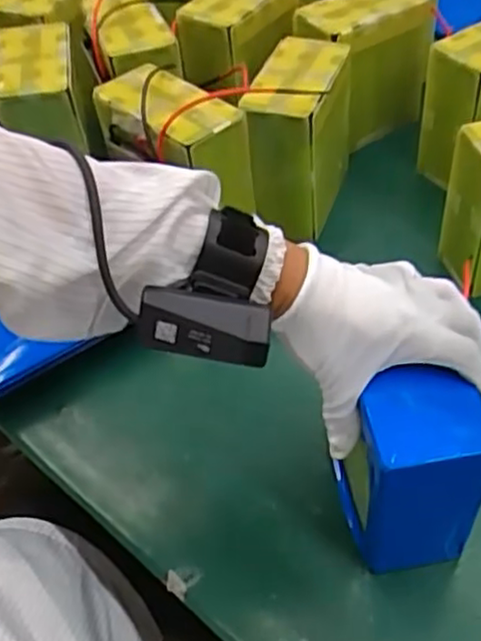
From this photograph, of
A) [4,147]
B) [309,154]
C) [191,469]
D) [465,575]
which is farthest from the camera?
[309,154]

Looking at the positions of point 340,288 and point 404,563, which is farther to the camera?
point 404,563

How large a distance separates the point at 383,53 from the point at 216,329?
0.537 meters

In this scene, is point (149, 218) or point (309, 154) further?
point (309, 154)

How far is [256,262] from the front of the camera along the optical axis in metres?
0.391

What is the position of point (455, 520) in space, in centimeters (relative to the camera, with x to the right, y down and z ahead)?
(14.6, 13.6, 43.9)

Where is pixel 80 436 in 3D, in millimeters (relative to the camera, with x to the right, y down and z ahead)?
(-133, 99, 583)

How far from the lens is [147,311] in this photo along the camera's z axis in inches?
14.47

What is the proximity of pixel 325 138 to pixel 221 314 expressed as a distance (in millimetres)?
376

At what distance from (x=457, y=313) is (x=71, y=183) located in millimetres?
240

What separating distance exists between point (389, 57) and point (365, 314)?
0.488 metres

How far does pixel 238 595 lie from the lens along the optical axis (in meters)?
0.476

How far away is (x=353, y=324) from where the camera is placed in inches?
15.82

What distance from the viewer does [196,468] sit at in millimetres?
551

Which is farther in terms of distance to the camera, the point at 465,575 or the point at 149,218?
the point at 465,575

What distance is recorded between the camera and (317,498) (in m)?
0.520

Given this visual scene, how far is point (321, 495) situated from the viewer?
0.521 meters

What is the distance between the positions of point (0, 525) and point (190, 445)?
18.8 centimetres

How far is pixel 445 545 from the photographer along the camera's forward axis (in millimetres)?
459

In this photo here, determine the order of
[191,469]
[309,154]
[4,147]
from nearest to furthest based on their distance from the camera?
[4,147], [191,469], [309,154]

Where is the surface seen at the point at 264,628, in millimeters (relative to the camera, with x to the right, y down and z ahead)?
(16, 217, 459)

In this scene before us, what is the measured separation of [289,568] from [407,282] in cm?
22.5

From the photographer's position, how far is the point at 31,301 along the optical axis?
35.0 cm
